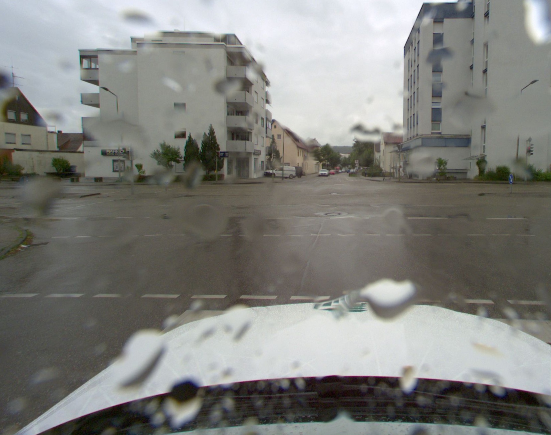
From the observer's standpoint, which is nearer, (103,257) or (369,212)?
(103,257)

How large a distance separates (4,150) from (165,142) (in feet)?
54.2

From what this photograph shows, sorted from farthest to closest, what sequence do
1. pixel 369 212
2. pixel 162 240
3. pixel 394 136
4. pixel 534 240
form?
pixel 394 136
pixel 369 212
pixel 162 240
pixel 534 240

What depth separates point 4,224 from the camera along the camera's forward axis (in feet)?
45.4

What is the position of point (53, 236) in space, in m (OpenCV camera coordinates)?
(-6.46, 0.47, 11.25)

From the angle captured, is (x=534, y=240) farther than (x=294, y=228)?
No

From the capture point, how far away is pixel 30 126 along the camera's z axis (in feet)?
150

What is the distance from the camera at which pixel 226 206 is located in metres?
16.5

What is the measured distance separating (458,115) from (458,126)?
3.90ft

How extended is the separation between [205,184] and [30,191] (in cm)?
1236

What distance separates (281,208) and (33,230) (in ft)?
28.5

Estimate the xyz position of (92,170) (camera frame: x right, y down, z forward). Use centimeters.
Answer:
(-1938, -528, 3937)

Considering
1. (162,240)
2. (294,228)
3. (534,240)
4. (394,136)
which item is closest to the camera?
(534,240)

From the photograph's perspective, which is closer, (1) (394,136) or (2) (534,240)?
(2) (534,240)

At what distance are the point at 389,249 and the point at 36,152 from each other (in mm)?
47604

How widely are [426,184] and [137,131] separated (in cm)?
3318

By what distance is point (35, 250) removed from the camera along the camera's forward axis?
9.40 m

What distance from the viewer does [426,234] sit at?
8382mm

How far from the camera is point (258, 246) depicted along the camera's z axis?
7977 millimetres

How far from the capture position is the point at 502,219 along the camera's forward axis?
1035 centimetres

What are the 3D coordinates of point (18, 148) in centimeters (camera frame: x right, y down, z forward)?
(-3000, -848, 4451)

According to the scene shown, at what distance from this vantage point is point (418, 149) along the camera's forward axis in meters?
35.9

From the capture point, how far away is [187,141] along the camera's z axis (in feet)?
113
